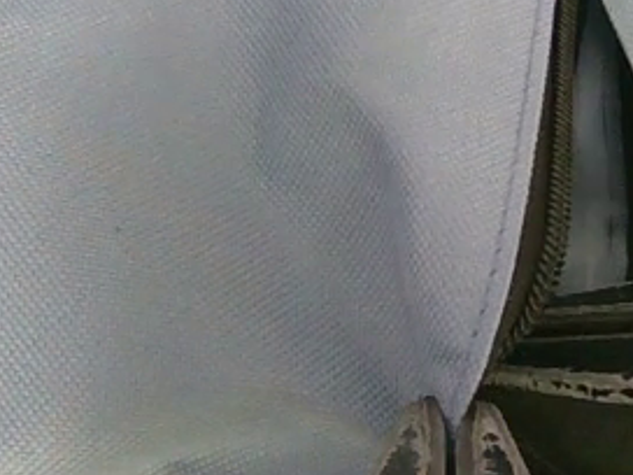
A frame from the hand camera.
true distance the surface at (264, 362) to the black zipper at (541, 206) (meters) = 0.06
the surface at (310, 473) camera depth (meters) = 0.18
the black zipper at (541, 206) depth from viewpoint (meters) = 0.17
